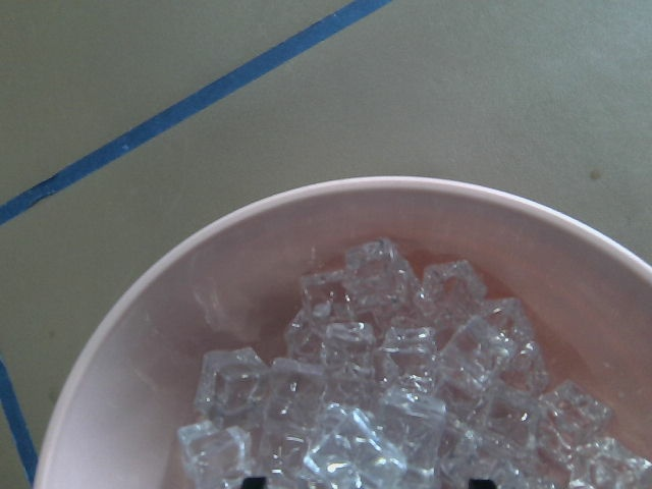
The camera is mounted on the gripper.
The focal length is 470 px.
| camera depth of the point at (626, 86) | 21.3 cm |
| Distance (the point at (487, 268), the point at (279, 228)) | 7.6 cm |
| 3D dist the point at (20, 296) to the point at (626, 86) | 31.9 cm |
